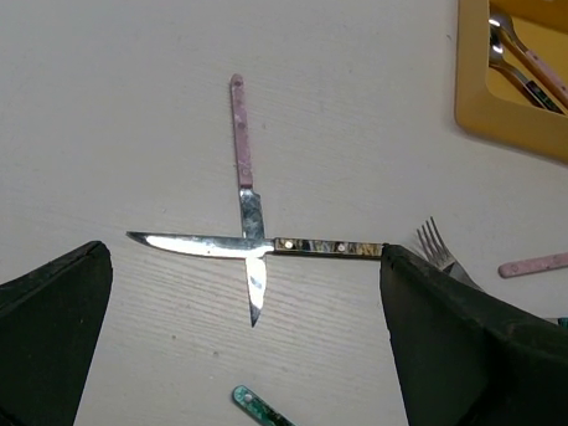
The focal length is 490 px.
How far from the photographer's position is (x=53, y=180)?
1.285ft

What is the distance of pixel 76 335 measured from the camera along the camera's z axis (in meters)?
0.121

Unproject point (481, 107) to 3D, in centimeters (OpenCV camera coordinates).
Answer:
(19.1, -10.2, 47.5)

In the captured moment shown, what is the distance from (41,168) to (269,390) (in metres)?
0.257

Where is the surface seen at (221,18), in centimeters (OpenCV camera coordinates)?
(-6.5, -20.1, 49.4)

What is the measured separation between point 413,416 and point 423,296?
0.032 metres

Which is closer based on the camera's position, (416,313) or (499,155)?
(416,313)

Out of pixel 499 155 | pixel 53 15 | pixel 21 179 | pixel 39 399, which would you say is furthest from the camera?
pixel 499 155

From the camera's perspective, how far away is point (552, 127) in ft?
1.569

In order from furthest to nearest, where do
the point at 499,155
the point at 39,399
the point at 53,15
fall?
1. the point at 499,155
2. the point at 53,15
3. the point at 39,399

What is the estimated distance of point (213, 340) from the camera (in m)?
0.373

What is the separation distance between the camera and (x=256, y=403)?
0.358 m

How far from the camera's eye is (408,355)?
123 mm

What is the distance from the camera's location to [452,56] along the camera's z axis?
0.544m

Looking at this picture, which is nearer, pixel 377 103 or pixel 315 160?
pixel 315 160

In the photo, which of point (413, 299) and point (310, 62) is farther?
point (310, 62)

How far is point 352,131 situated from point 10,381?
0.418 metres

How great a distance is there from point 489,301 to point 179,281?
31.3cm

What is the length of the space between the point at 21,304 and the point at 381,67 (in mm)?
480

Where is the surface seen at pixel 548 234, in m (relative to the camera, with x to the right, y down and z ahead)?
(0.256, 0.020, 0.481)

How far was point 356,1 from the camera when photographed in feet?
1.785

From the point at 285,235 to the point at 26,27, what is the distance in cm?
31.2

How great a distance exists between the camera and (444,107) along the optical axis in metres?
0.513
